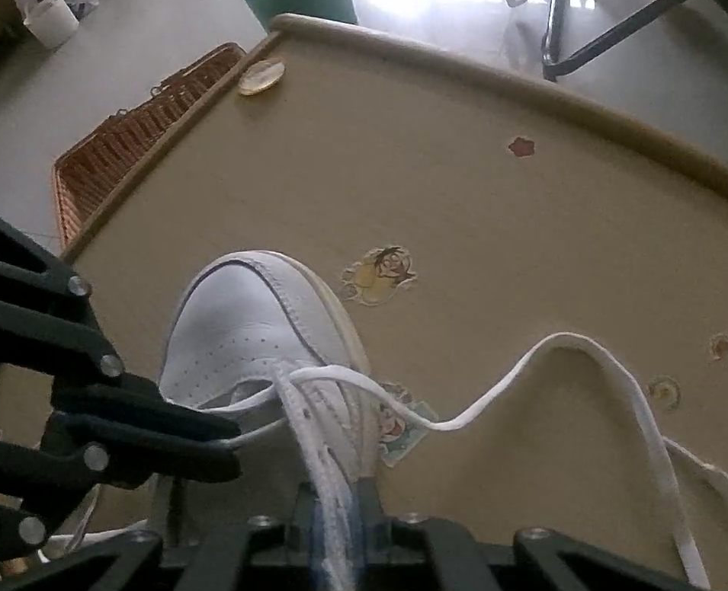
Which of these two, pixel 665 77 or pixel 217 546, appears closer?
pixel 217 546

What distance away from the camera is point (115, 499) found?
23.5cm

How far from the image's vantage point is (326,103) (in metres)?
0.324

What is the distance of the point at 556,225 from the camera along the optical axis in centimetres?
24.5

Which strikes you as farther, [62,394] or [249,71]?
[249,71]

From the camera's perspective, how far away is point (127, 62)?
1358mm

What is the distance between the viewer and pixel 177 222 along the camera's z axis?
1.014ft

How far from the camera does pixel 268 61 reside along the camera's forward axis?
1.170 feet

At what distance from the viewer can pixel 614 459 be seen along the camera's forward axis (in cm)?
19.1

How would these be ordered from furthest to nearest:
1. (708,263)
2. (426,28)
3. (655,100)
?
(426,28) > (655,100) > (708,263)

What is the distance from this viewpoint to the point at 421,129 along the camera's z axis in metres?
0.294

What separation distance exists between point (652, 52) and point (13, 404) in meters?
1.064

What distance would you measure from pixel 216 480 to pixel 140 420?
0.096 ft

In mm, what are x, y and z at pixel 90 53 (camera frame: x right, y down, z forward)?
(-806, -755, 1467)

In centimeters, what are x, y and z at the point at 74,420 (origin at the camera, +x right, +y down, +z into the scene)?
(-7.8, 3.2, 13.6)

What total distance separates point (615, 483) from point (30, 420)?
0.292 meters

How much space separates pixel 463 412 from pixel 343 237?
105 mm

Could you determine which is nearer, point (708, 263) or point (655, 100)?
point (708, 263)

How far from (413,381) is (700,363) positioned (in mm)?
119

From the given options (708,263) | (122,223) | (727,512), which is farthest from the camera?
(122,223)

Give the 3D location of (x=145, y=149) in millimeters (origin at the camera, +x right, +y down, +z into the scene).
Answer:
(-376, -263, 922)

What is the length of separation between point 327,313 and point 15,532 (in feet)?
0.438

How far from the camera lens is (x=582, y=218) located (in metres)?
0.244
